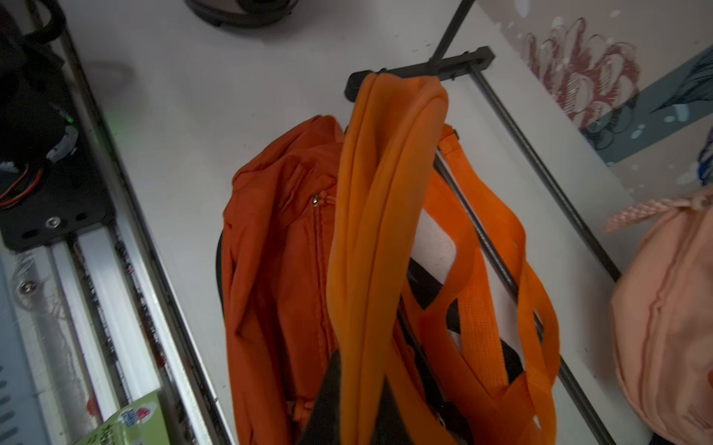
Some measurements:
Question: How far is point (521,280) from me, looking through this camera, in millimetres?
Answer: 309

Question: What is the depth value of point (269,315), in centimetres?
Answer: 18.7

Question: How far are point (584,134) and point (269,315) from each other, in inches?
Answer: 26.8

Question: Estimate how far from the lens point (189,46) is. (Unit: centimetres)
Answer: 32.6

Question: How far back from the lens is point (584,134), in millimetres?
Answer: 521

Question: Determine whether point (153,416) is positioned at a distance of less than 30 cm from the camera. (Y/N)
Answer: Y.

